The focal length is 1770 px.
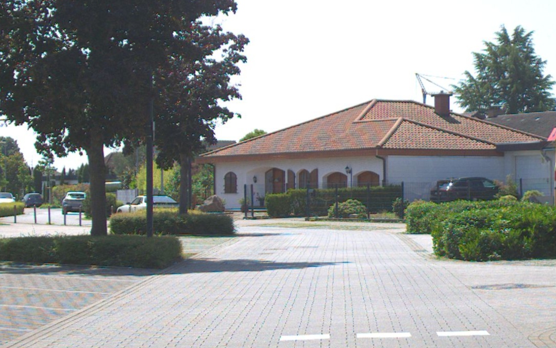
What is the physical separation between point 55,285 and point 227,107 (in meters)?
32.9

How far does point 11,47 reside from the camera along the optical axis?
122 feet

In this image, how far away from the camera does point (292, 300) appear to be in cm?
2228

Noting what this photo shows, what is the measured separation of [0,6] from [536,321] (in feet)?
63.7

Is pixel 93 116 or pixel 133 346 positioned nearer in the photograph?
pixel 133 346

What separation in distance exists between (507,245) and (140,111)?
25.9ft

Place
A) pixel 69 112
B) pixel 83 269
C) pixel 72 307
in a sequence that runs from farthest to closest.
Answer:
pixel 69 112
pixel 83 269
pixel 72 307

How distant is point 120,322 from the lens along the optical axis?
63.9 ft

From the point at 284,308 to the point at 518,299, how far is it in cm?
284

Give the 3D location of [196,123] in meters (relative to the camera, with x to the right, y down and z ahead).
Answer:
(-2.77, -1.70, 59.96)

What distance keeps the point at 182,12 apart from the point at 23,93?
3.96m

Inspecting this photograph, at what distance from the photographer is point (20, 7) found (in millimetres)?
35593

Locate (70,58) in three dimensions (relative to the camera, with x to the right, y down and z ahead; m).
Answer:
(-4.02, -2.22, 34.57)

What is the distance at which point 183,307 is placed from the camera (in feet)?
72.4

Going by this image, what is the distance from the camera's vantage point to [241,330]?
18.1 meters

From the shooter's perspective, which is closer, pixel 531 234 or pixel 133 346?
pixel 133 346

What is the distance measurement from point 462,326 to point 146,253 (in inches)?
653

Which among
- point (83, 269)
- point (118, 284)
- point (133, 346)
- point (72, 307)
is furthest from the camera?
point (83, 269)

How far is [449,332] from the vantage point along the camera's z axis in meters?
17.2

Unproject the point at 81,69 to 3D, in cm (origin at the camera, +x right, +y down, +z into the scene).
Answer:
(-384, -202, 3483)

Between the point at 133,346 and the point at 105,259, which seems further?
the point at 105,259

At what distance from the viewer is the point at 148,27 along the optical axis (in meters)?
34.4

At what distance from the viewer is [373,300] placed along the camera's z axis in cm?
2192
